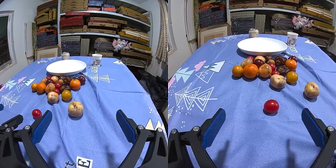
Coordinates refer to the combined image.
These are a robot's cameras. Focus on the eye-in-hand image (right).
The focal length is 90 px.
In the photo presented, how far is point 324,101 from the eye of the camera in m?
0.201

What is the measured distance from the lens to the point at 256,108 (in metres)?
0.211

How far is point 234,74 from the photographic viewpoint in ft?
0.952

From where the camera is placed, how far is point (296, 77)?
252mm

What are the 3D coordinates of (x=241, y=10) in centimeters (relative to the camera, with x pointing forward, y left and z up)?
(111.9, 21.4, 116.3)

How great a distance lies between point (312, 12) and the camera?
2.955 feet

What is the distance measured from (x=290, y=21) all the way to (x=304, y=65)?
4.339 ft

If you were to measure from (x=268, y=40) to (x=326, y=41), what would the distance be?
146.9cm

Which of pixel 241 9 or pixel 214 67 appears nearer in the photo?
pixel 214 67

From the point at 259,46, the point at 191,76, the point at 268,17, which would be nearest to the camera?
the point at 191,76

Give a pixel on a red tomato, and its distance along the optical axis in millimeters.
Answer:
(271, 106), 188 millimeters

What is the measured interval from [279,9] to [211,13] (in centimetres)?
116.8

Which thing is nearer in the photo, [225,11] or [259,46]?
[259,46]

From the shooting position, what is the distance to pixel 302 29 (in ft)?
3.648

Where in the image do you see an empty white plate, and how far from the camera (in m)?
(262, 46), 0.484 m

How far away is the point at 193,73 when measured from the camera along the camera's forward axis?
1.129 feet

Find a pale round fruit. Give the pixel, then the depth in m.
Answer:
(312, 90), 0.202 m

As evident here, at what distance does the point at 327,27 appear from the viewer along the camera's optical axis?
0.972 meters

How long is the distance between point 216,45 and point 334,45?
1.966 m

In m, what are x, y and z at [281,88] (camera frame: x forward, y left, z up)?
(0.252, -0.082, -0.012)
